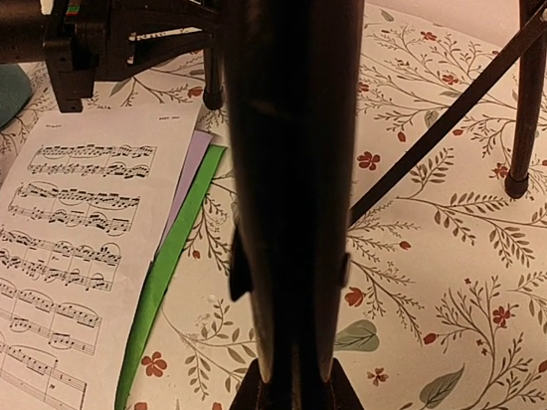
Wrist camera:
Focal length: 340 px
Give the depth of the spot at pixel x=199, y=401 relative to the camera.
about 6.7 in
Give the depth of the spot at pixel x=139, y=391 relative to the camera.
about 6.9 in
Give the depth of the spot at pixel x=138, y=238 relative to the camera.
about 8.9 in
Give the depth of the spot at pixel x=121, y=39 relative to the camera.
about 5.8 in
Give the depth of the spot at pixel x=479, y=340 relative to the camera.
about 6.5 in
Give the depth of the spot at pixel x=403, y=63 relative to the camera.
about 11.4 in
